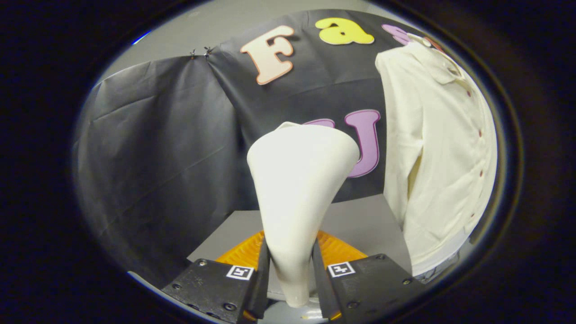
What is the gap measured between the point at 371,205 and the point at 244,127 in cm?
54.6

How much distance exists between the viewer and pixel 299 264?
0.299 ft

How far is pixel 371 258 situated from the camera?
0.201ft

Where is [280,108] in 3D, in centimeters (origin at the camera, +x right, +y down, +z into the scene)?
(-4.3, -26.0, 52.2)

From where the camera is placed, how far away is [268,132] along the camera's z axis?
22.55 inches

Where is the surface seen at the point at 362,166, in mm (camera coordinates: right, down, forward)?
(277, -5, 538)

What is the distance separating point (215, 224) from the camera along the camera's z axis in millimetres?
491

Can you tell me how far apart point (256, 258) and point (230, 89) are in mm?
682

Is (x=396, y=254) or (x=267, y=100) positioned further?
(x=267, y=100)

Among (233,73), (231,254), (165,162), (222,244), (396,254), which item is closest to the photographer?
(231,254)

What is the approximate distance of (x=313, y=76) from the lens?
430 millimetres

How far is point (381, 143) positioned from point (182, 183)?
75.9 cm

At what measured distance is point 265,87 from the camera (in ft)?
1.62

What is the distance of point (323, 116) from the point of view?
49.6 centimetres

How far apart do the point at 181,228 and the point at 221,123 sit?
1.706 feet

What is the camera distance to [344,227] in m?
0.29

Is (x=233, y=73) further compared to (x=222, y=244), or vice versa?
(x=233, y=73)

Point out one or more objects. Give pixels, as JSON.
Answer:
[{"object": "white garment steamer", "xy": [299, 180]}]
